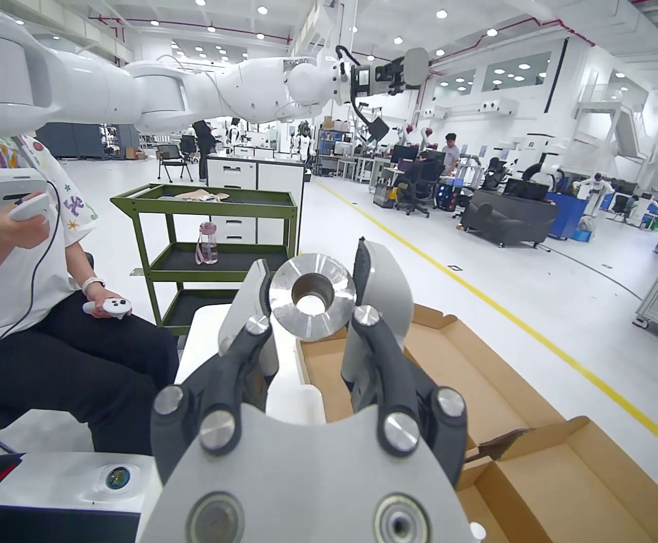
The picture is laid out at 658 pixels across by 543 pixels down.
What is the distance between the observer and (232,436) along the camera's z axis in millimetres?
54

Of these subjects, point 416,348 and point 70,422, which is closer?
point 416,348

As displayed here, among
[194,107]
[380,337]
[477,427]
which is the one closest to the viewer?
[380,337]

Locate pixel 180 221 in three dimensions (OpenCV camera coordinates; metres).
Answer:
(-1.638, -0.441, 2.796)

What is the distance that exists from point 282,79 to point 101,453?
0.940 metres

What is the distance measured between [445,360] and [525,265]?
10.125 feet

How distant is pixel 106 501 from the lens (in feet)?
1.434

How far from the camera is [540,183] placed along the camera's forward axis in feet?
10.065

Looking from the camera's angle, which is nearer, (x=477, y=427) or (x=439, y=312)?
(x=477, y=427)

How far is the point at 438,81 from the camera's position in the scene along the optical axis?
6.212m

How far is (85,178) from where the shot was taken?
3773mm

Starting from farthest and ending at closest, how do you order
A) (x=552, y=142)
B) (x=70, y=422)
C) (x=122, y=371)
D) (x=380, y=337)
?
(x=552, y=142), (x=70, y=422), (x=122, y=371), (x=380, y=337)

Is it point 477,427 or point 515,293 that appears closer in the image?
point 477,427

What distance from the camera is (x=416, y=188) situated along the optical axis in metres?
4.367

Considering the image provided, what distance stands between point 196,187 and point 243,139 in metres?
4.594

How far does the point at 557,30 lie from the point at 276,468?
7.230 metres

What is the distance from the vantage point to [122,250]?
2110 mm

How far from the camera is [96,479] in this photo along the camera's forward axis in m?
0.464

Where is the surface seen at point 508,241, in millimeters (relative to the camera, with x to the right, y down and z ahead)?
(2500, -239, 3199)

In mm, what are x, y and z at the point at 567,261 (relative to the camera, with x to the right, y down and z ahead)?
(3224, 31, 3027)

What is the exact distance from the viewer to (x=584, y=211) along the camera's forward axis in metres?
3.842

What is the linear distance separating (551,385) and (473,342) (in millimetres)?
1186

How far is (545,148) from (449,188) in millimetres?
1927
